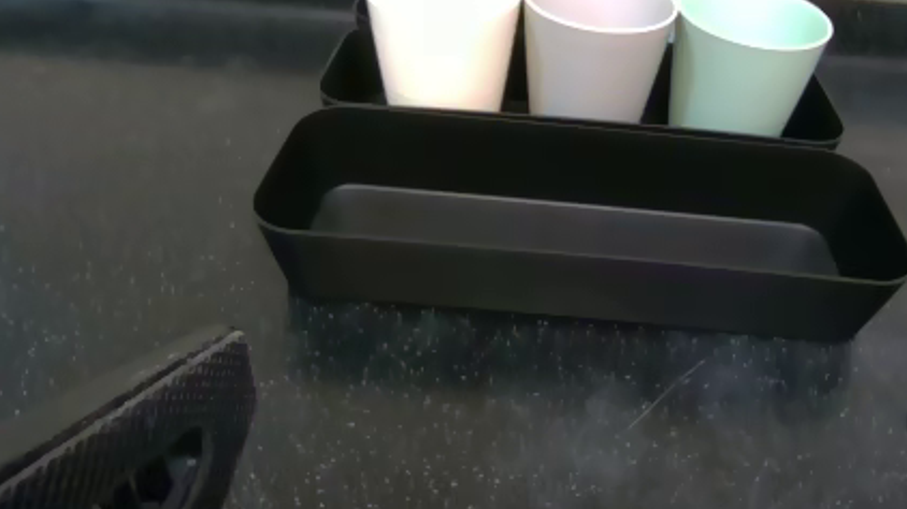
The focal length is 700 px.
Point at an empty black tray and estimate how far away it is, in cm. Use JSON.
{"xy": [583, 220], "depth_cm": 36.7}
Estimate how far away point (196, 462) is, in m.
0.093
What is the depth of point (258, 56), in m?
0.492
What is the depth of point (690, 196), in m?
0.371
